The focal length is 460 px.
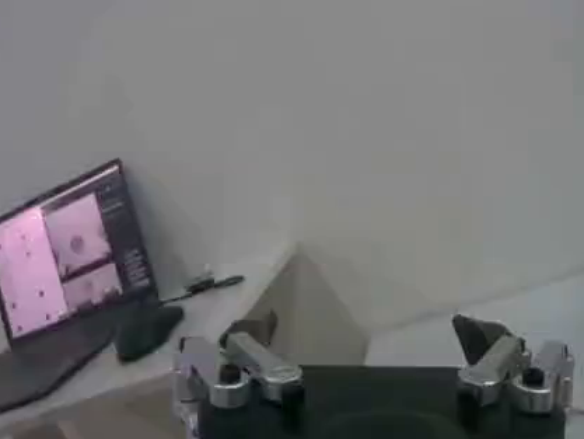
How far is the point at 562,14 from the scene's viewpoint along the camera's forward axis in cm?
57.5

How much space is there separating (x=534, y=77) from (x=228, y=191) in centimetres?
51.5

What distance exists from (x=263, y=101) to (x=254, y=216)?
0.196 meters

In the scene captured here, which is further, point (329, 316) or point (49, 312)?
point (49, 312)

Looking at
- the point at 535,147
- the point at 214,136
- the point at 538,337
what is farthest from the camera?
the point at 214,136

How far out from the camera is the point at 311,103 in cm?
72.4

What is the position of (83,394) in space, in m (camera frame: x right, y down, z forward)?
(-0.231, 0.196, 0.550)

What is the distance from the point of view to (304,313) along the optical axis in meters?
0.840

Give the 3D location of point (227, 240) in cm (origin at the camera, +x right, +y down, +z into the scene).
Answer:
(-11.2, 3.7, 84.4)

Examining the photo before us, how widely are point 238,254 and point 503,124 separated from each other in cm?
49.3

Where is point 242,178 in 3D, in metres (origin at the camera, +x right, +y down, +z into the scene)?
(-0.081, -0.070, 0.799)

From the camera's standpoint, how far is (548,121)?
0.621 meters

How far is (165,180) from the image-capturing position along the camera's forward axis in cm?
84.7

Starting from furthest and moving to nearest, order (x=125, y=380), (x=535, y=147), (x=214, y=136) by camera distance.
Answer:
(x=214, y=136) → (x=535, y=147) → (x=125, y=380)

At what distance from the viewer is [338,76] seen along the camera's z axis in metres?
0.698

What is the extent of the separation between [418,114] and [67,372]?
595mm

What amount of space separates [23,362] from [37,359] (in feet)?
0.144

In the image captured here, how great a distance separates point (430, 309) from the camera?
76.1 centimetres

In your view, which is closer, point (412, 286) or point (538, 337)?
point (538, 337)

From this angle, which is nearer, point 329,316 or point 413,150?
point 413,150

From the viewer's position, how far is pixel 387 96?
0.683m

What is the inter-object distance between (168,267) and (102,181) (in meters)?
0.192

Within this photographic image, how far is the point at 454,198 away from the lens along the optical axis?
2.282 feet
